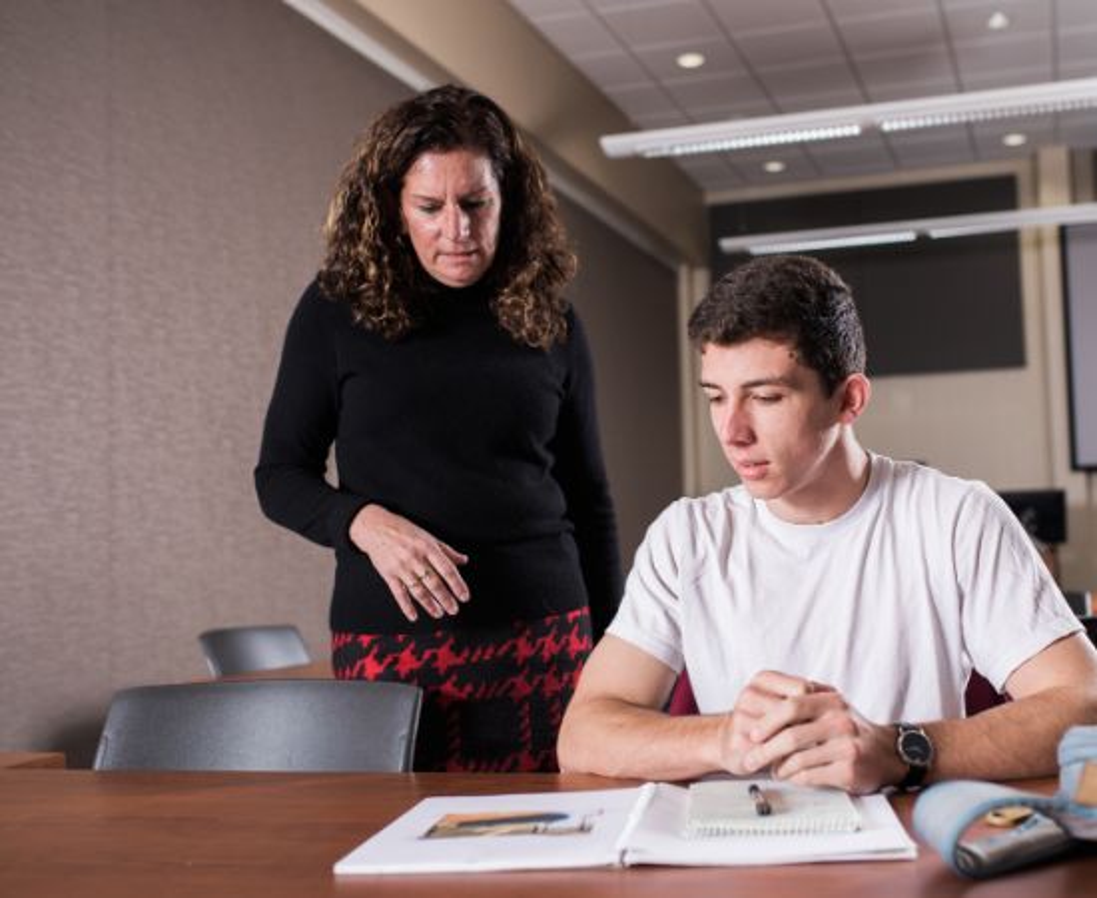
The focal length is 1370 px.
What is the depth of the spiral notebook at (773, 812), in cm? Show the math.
Edges: (684, 811), (859, 811)
Physical span ≈ 15.7 cm
Apparent span = 859 - 684 = 175 px
Depth = focal length · physical span / apparent span = 1370 · 15.7 / 175 = 122.9 cm
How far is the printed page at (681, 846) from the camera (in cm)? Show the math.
Edges: (622, 843), (917, 843)
Physical span ≈ 23.8 cm
Apparent span = 917 - 622 = 295 px
Depth = focal length · physical span / apparent span = 1370 · 23.8 / 295 = 110.5 cm
